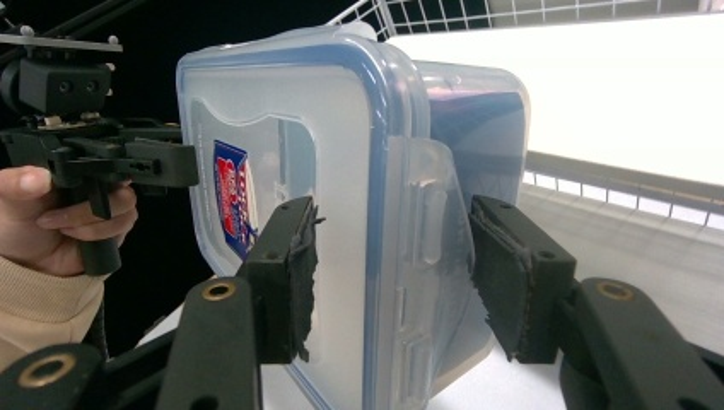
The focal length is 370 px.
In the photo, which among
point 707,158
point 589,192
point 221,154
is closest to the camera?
point 707,158

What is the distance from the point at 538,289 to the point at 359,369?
51 millimetres

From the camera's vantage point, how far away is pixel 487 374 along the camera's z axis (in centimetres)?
32.1

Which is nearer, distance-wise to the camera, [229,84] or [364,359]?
[364,359]

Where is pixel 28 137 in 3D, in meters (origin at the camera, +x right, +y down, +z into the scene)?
(-0.192, -0.039, 0.213)

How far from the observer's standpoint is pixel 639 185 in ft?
0.55

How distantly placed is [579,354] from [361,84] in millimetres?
68

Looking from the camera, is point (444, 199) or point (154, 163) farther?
point (154, 163)

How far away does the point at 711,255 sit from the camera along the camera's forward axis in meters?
0.30

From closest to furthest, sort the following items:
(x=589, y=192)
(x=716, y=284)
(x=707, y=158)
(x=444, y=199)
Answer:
(x=444, y=199) → (x=707, y=158) → (x=716, y=284) → (x=589, y=192)

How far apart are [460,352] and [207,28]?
3.930 ft

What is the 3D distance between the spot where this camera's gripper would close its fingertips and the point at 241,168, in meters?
0.10

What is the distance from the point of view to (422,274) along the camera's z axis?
89 millimetres

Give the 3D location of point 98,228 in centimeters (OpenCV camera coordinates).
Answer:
(-19.4, 1.7, 27.2)

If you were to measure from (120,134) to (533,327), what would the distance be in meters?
0.27

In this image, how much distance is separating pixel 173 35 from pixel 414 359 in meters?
1.18

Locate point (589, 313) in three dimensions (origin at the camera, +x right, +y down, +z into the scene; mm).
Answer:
(40, 19, 64)

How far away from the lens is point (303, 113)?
11.0cm

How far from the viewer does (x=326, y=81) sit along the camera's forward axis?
0.301 ft

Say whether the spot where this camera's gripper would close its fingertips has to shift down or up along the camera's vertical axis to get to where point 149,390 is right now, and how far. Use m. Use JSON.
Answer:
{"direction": "down", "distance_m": 0.023}

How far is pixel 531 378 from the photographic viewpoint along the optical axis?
0.30 metres

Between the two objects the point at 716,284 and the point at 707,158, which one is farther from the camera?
the point at 716,284

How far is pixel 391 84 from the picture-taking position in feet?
0.25

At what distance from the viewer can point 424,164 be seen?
8.3cm

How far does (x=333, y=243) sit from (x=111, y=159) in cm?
16.9

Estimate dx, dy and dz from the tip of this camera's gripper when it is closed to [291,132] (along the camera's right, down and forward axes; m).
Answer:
(-0.033, -0.031, 0.013)

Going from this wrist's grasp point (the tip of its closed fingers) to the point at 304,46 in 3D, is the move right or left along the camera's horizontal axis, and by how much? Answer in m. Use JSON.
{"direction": "left", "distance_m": 0.024}
